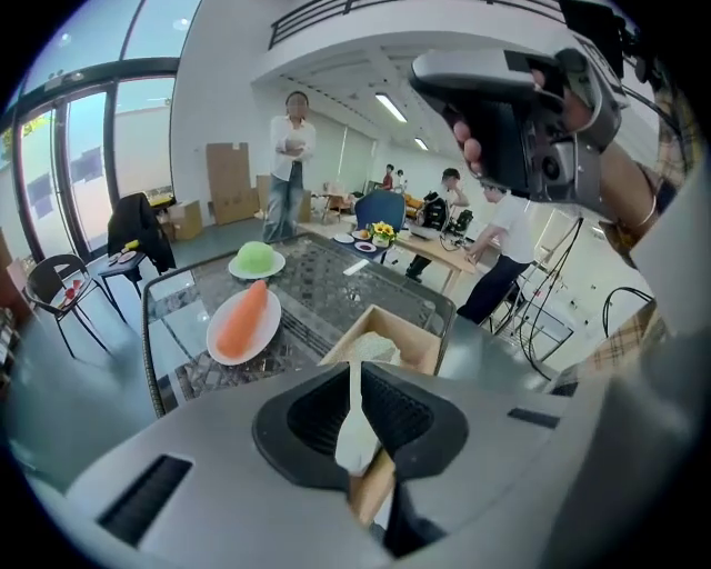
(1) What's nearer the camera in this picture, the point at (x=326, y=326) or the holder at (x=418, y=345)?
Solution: holder at (x=418, y=345)
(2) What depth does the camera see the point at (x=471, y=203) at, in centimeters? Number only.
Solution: 456.2
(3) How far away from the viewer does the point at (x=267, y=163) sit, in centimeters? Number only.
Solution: 242.5
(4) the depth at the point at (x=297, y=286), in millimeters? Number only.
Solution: 401
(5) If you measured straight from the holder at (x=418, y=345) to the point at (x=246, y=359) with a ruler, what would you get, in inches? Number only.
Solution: 9.9
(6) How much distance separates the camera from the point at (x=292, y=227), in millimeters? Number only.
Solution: 1584
